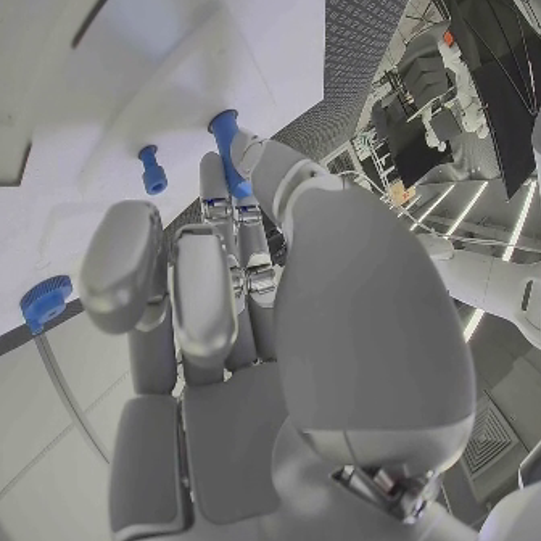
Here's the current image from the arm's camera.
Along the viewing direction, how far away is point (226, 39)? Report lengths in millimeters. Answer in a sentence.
In camera coordinates, point (226, 39) has a depth of 74 mm.
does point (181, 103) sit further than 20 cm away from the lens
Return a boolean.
false
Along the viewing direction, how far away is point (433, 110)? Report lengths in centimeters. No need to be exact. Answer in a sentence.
Point (433, 110) has a depth from the camera of 160 cm.
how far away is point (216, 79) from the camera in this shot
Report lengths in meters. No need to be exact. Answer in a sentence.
From the viewpoint of this photo, point (216, 79) is 0.09 m away.
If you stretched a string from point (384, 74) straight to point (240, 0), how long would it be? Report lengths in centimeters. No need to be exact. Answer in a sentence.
A straight line from point (384, 74) to point (240, 0) would be 218 cm long.
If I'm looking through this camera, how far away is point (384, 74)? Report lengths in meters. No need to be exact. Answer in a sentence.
Measured from the camera, point (384, 74) is 1.43 m away.
